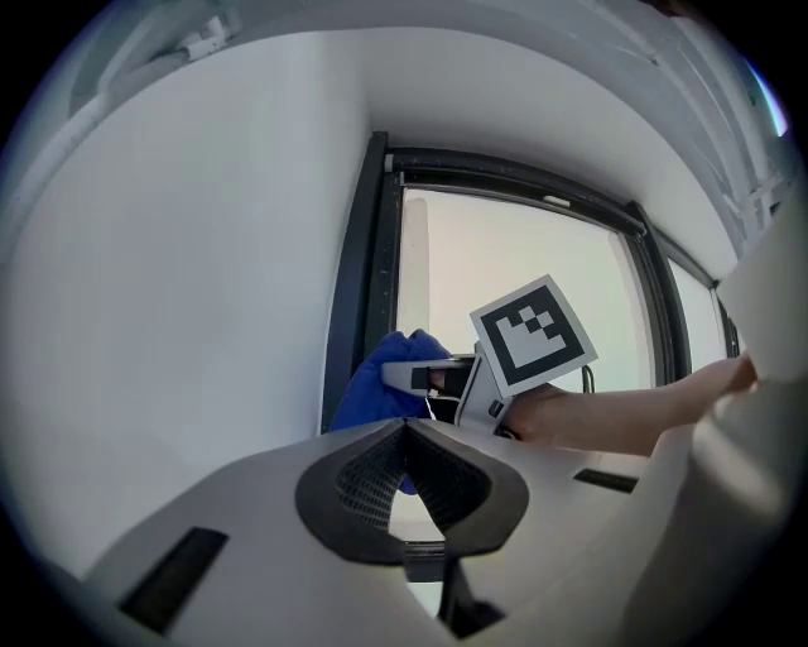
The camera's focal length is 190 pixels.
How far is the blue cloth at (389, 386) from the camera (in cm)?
20.2
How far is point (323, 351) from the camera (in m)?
0.228
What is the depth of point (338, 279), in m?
0.255
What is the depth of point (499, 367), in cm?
11.3
